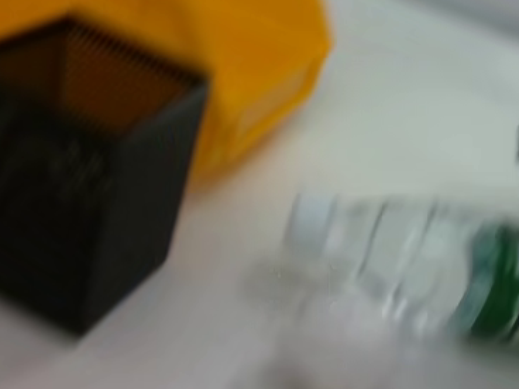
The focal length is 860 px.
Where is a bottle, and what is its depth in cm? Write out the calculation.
Pixel: (444, 269)
Edges: (458, 337), (485, 214)
Size in the image = √((485 − 458)² + (337 − 214)²) = 126 px
Physical size ≈ 6.2 cm
Depth = focal length × physical size ÷ size in the image = 860 × 6.2 ÷ 126 = 42.3 cm
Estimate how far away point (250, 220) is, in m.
0.464
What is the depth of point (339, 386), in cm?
36.4
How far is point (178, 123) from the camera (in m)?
0.343
